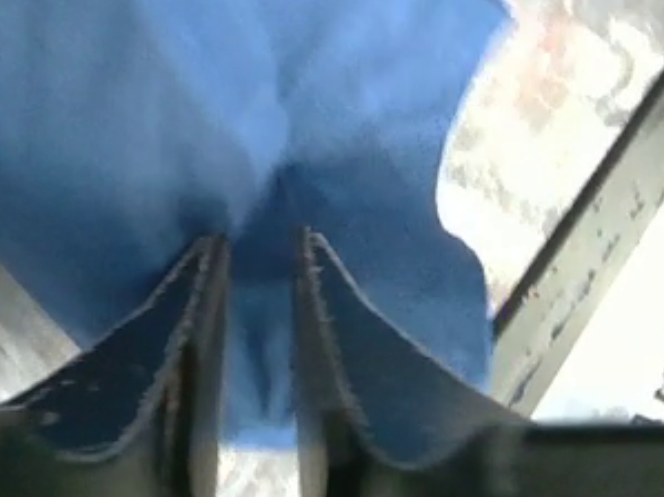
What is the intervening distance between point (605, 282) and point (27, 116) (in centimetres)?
40.5

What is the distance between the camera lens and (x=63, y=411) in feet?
0.252

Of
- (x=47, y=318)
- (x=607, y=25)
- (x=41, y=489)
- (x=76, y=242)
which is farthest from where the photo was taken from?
(x=607, y=25)

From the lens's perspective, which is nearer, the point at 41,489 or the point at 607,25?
the point at 41,489

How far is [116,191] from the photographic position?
117mm

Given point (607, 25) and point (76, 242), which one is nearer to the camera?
point (76, 242)

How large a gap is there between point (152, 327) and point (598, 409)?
595 millimetres

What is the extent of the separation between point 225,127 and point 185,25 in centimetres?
1.9

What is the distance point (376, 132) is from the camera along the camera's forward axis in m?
0.169

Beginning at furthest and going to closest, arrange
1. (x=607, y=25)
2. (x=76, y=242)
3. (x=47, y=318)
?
(x=607, y=25), (x=47, y=318), (x=76, y=242)

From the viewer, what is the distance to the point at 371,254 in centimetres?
16.1

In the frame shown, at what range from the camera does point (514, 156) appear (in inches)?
11.22

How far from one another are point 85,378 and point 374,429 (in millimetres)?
31

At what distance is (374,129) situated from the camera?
0.169 metres

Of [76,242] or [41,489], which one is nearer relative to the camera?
[41,489]

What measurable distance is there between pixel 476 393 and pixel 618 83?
28.8 centimetres

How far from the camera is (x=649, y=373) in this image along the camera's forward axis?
0.802m

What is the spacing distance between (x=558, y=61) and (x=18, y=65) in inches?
8.47

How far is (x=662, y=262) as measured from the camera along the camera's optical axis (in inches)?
23.80

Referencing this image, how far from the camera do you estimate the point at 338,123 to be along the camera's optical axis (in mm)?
161

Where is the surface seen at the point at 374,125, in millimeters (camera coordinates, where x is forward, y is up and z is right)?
(168, 24, 8)

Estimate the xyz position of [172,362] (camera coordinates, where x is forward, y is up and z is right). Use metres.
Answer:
(0.090, -0.012, -0.017)

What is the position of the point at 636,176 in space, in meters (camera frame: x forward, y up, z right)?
(0.424, 0.035, 0.144)
